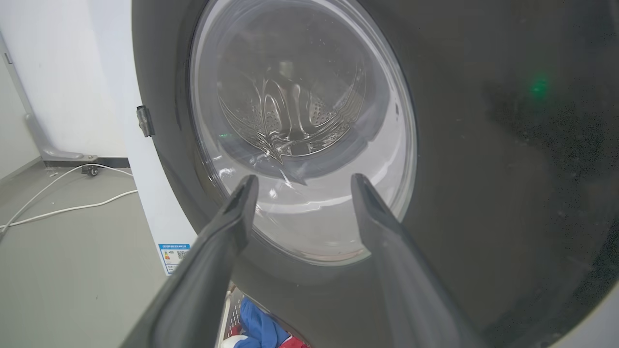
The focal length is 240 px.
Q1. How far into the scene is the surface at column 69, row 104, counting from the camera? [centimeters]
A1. The camera is separated from the surface at column 69, row 104 by 87.6 centimeters.

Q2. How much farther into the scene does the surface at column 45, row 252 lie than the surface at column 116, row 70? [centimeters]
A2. Relative to the surface at column 116, row 70, the surface at column 45, row 252 is further back by 30.2 centimeters.

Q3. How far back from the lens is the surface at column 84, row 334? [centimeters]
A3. The camera sees the surface at column 84, row 334 at a depth of 48.3 centimeters.

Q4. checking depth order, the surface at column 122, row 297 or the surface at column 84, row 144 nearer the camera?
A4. Out of the surface at column 122, row 297 and the surface at column 84, row 144, closest to the camera is the surface at column 122, row 297.

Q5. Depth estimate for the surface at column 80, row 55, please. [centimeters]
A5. The distance from the camera to the surface at column 80, row 55 comes out to 79.4 centimeters.

